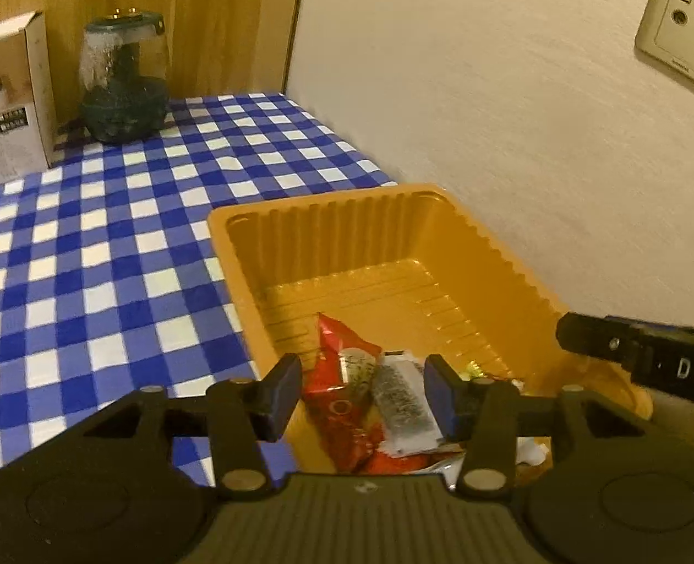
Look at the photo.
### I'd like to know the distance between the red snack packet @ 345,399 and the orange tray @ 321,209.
~14.8 cm

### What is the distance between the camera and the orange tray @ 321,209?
~31.1 cm

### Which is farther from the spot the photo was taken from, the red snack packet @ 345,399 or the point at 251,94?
the point at 251,94

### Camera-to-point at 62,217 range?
~33.8 cm

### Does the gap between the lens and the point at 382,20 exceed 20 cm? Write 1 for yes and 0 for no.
1

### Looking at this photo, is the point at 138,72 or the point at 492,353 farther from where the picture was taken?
the point at 138,72

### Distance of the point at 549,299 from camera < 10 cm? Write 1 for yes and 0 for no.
0

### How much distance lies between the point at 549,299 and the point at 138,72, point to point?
~48.9 cm

